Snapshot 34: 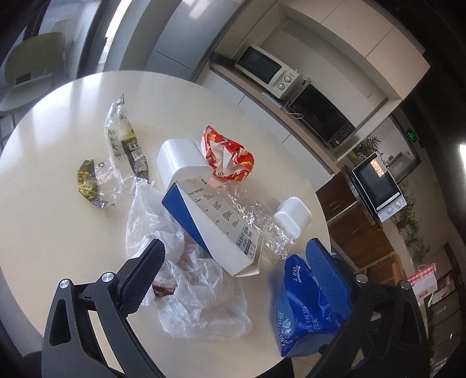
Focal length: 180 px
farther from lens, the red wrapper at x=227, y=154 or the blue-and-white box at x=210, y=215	red wrapper
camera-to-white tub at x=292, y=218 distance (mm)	262
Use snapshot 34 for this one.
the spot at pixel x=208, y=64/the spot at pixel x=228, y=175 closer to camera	spot at pixel x=228, y=175
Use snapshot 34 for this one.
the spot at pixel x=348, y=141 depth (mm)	1109
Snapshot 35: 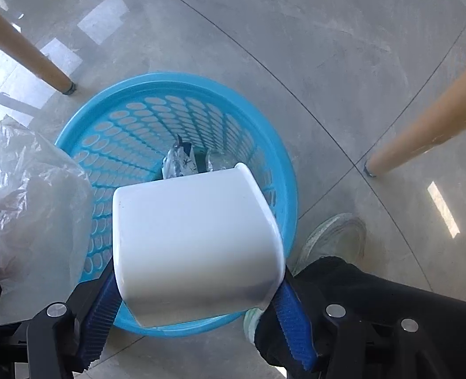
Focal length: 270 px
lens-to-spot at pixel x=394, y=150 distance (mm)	335
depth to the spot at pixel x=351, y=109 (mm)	477
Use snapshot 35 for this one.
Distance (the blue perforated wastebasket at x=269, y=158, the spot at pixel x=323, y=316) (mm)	188
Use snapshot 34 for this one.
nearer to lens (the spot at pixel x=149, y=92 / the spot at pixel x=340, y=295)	spot at pixel x=340, y=295
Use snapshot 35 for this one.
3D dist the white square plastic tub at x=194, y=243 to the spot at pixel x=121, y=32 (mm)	606
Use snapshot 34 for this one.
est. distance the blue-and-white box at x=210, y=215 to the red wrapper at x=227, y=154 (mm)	108
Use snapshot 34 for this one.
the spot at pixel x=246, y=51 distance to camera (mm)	1010
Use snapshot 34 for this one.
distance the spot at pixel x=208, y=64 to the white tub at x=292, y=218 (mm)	1257
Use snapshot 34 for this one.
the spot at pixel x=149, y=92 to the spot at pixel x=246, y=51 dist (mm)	1062
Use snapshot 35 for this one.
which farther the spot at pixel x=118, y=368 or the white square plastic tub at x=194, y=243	spot at pixel x=118, y=368
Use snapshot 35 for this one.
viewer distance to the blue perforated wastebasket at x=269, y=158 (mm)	250
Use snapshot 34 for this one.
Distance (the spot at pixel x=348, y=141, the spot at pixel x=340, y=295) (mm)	1382
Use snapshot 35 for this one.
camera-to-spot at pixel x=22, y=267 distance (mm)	118
